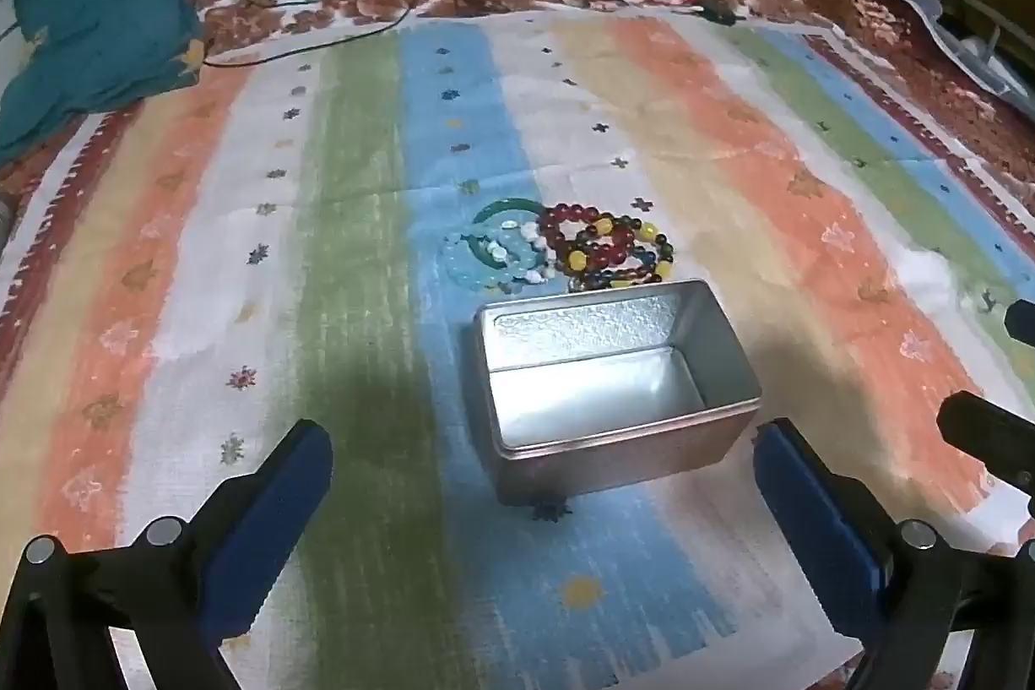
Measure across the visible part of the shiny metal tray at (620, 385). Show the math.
Physical size ≈ 11.1 cm
Edge pixels: (603, 291), (627, 483)
Size in pixels = √((627 - 603)² + (483 - 291)²) = 193 px
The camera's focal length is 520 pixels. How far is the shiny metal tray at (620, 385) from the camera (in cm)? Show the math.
Distance from the camera = focal length · physical size / size in pixels = 520 · 11.1 / 193 = 29.9 cm
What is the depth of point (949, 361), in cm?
34.2
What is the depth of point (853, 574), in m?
0.062
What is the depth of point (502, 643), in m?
0.209
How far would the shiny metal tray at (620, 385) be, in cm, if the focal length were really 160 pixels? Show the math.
Distance from the camera = focal length · physical size / size in pixels = 160 · 11.1 / 193 = 9.2 cm
